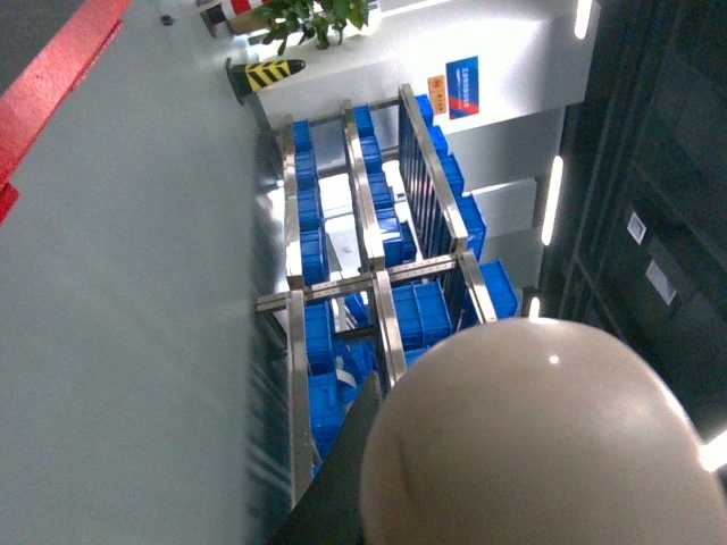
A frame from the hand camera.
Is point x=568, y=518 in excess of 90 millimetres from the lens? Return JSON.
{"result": false}
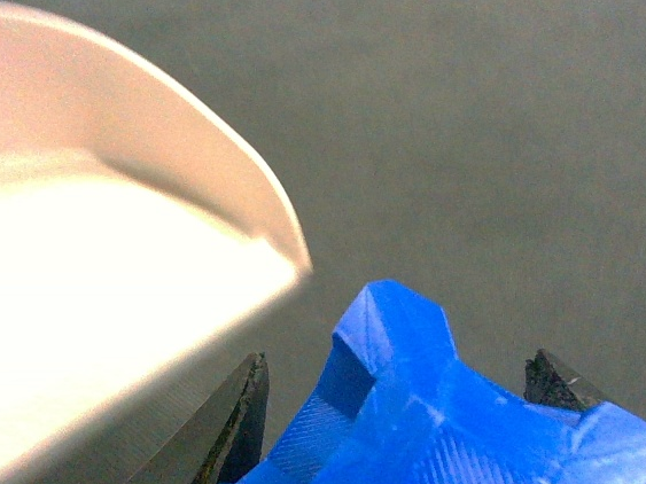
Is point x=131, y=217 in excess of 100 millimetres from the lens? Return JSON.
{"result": true}
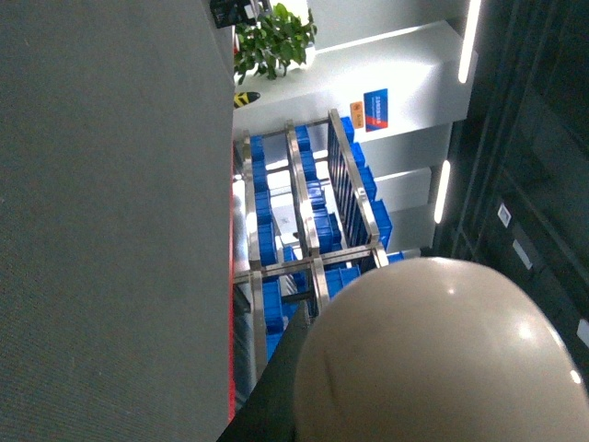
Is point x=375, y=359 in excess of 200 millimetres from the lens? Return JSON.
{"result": false}
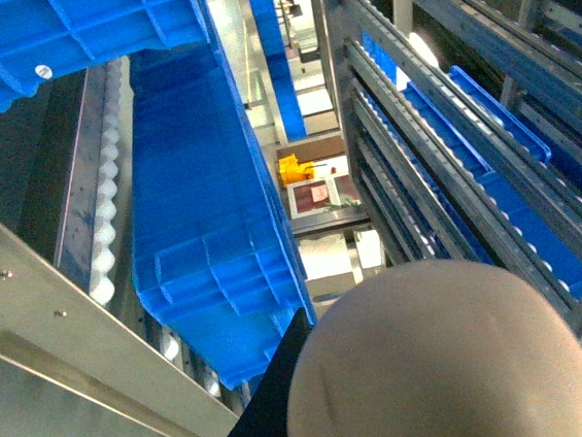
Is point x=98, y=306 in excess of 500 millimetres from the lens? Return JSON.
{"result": false}
